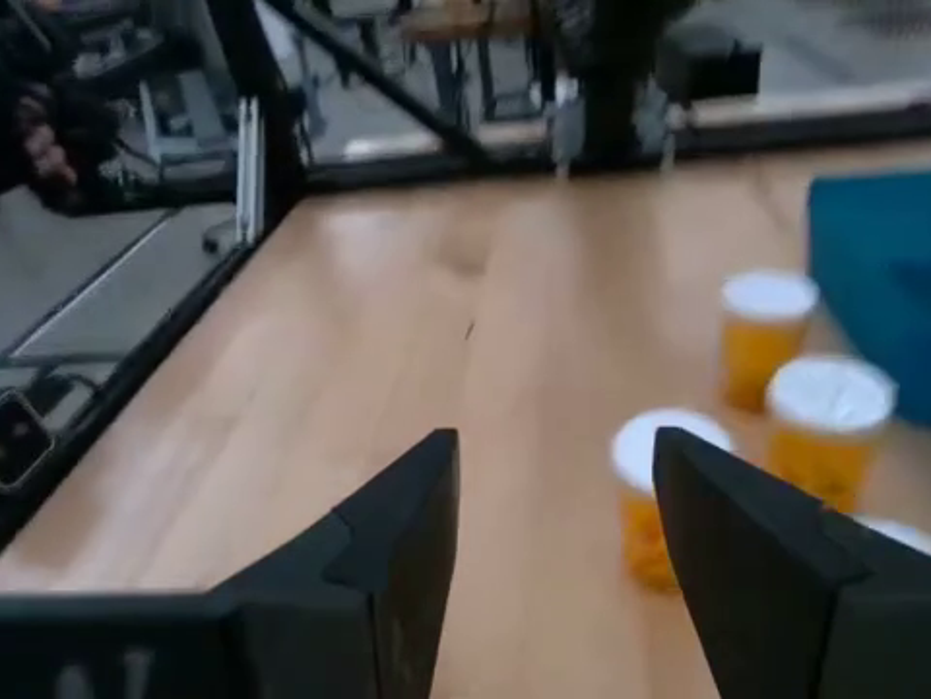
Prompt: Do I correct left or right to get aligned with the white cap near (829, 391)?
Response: right

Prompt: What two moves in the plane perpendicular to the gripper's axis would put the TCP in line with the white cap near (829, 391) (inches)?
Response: 4.6 right and 1.9 down

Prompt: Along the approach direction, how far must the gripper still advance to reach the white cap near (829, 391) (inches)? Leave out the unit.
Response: 5.2

